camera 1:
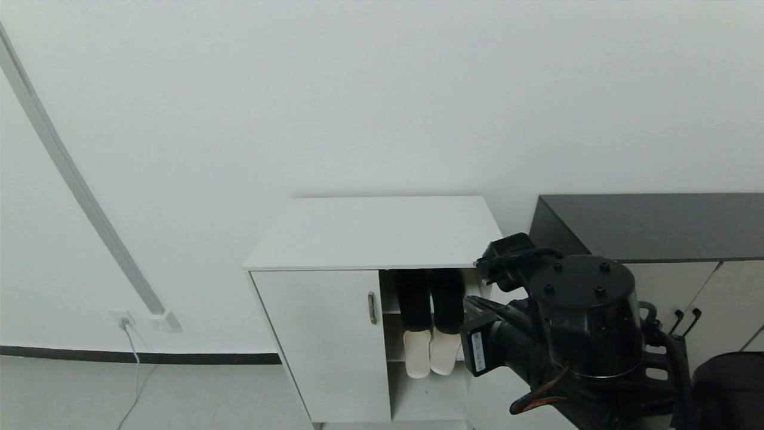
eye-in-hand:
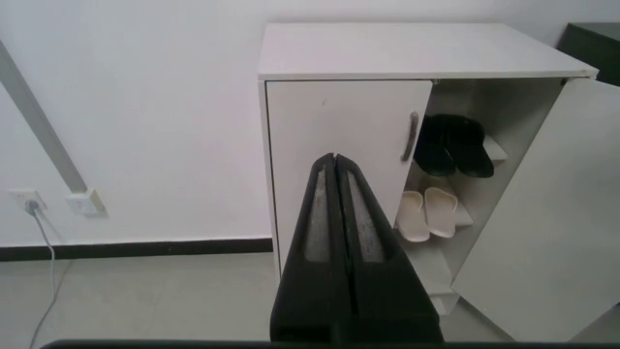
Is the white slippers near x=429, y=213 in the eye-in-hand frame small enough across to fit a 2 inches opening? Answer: no
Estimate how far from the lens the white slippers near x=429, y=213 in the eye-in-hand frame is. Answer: 29.6 inches
